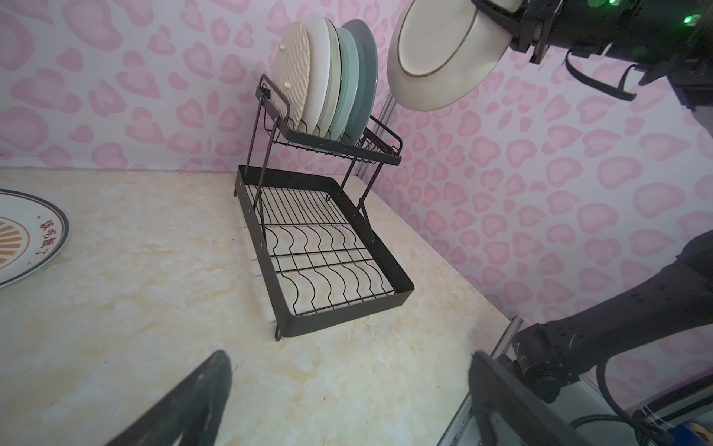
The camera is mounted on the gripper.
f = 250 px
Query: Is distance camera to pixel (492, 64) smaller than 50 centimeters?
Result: yep
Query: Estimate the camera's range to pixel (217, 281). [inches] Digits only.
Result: 16.8
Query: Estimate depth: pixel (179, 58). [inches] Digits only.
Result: 20.2
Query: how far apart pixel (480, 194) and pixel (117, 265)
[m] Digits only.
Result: 0.879
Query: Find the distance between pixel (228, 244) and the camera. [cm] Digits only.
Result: 49.5
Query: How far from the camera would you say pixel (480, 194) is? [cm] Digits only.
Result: 77.9
